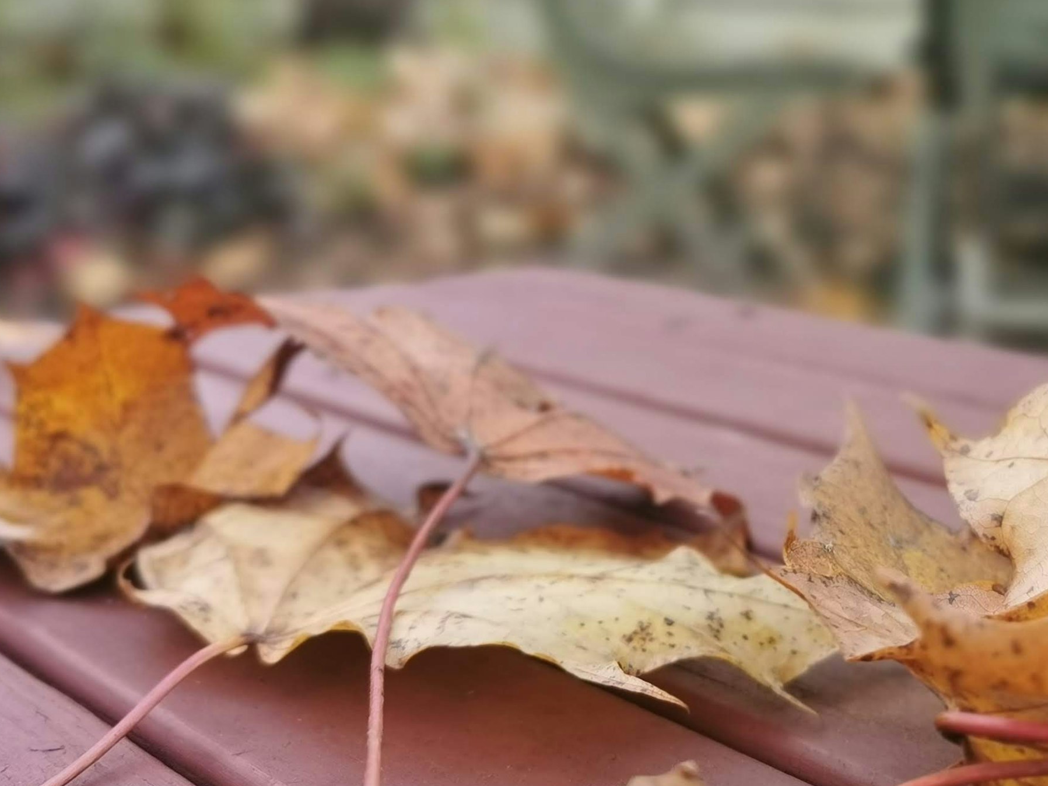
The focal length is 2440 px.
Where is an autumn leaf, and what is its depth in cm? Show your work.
Pixel: (467, 588)
Endpoints: (137, 554), (823, 628)
Size in the image = √((823 − 137)² + (628 − 554)²) = 690 px
Physical size ≈ 11.8 cm
Distance = focal length × physical size / size in the image = 2440 × 11.8 / 690 = 41.7 cm
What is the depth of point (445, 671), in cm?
41.8
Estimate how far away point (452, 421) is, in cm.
48.6
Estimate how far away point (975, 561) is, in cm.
42.4
